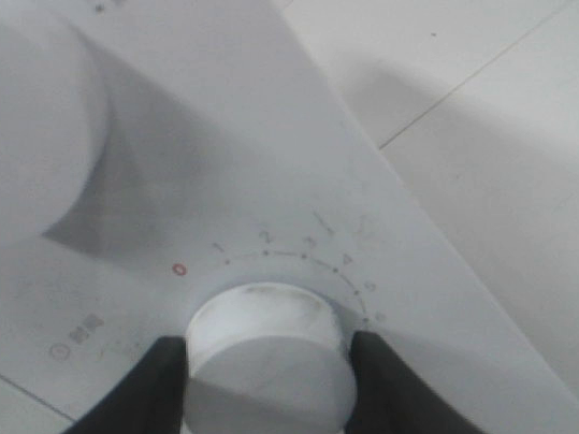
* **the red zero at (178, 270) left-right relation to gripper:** left
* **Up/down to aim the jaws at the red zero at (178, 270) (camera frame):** up
